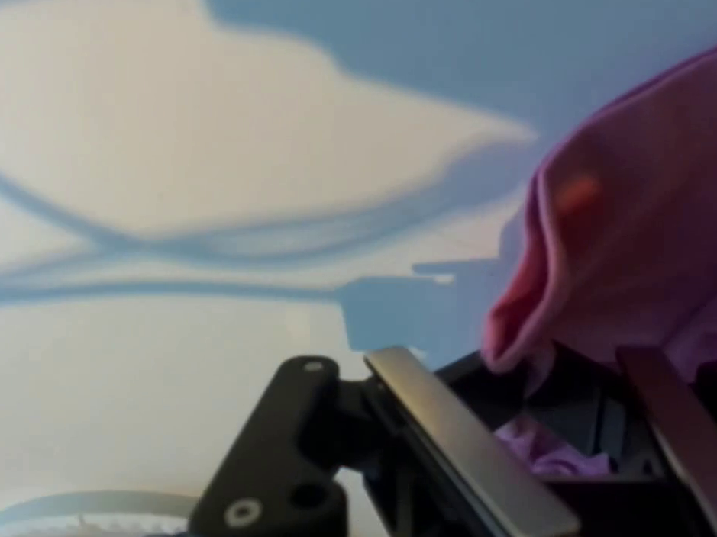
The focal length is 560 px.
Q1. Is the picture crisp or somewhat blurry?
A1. Somewhat blurry

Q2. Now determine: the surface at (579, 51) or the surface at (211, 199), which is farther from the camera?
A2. surface at (211, 199)

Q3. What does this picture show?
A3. A black robotic gripper with flat fingers is beside a piece of pinkish-purple fabric over a pale surface crossed by bluish shadows.

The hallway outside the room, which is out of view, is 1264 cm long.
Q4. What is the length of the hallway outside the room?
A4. 1264 cm

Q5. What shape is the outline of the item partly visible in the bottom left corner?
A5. Curved, like an arc

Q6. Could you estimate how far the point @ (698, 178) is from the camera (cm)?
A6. 13.1

